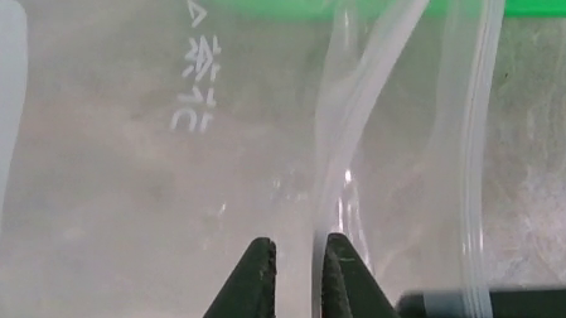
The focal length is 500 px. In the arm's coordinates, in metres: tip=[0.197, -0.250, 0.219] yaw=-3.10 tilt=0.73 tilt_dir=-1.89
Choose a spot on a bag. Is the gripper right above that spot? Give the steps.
Bag: at (120, 76)
Spot straight below the gripper: (190, 213)
Error right in the image ≈ -0.045 m
Error up in the image ≈ 0.082 m
Image right, in the arm's axes = (cos(yaw), sin(yaw)) = (cos(-3.10), sin(-3.10)) = (-0.999, -0.042)
Image up, in the arm's axes = (-sin(yaw), cos(yaw)) = (0.042, -0.999)
Move = error right × image right + error up × image up = -0.045 × (-0.999, -0.042) + 0.082 × (0.042, -0.999) = (0.048, -0.080) m
New position = tip + move = (0.197, -0.250) + (0.048, -0.080) = (0.245, -0.330) m
Length of the move = √(0.048² + (-0.080)²) = 0.093 m
Lined up (within 0.02 m)? 0.093 ≥ 0.02, so no
